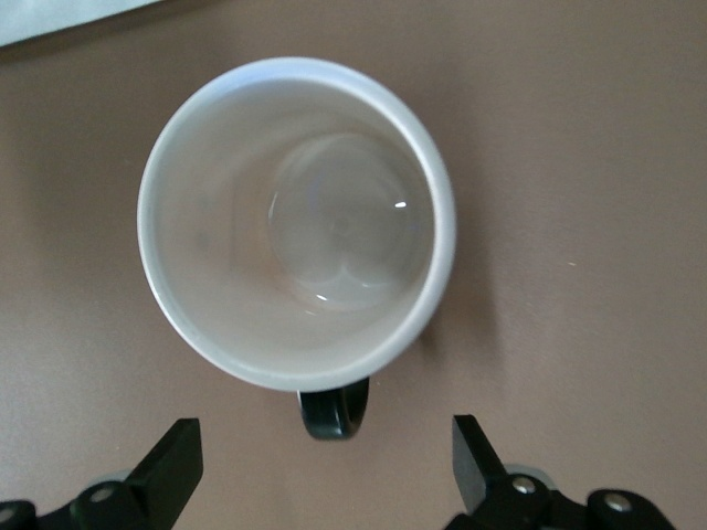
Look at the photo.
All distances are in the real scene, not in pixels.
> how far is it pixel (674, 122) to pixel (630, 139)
2 centimetres
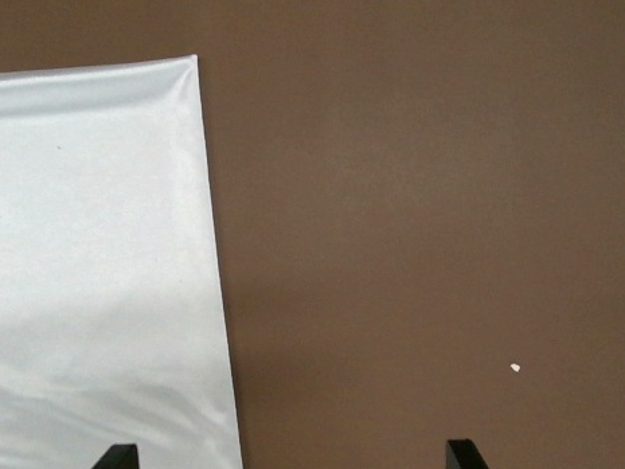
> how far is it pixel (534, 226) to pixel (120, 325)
45 centimetres
